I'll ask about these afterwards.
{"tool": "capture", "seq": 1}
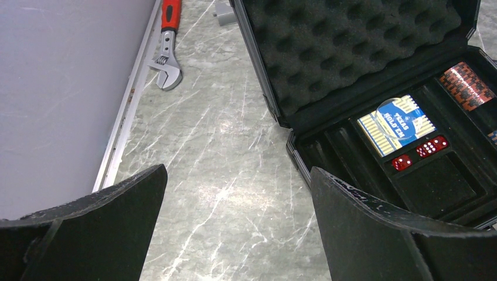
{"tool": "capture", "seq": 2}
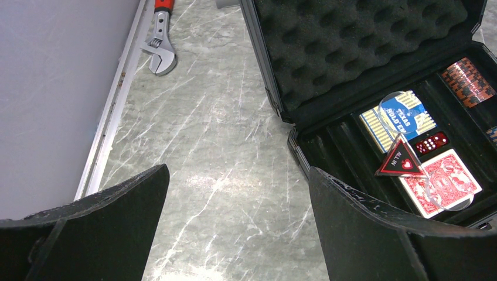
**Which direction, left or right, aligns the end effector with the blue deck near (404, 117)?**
right

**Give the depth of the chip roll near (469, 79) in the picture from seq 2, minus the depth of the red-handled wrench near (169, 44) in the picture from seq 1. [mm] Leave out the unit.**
-111

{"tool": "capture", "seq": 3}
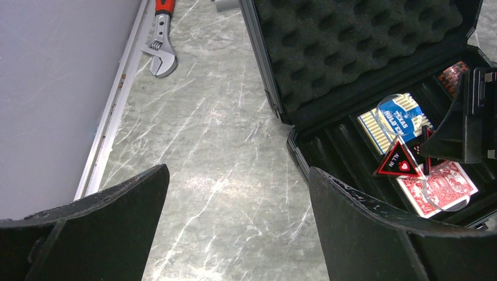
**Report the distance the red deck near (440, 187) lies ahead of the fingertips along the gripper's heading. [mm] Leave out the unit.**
90

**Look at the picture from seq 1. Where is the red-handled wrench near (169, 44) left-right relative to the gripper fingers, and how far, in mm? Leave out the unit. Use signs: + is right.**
-144

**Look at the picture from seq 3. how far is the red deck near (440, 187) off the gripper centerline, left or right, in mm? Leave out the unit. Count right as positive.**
269

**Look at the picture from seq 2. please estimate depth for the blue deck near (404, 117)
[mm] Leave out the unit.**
363

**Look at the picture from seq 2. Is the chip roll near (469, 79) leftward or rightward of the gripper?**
right

